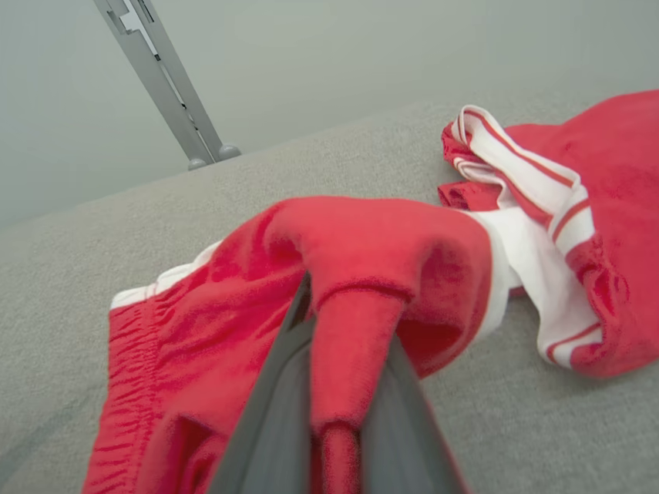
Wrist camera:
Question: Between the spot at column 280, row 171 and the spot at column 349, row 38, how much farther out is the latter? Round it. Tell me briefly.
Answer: Around 27 cm deeper.

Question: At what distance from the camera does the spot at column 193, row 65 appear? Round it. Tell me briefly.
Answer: 63 cm.

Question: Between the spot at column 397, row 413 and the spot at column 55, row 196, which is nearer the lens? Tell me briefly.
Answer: The spot at column 397, row 413, it seems.

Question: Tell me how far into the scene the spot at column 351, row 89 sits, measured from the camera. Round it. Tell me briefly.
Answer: Somewhere near 68 cm.

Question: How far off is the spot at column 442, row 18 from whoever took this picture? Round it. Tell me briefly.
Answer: About 61 cm.

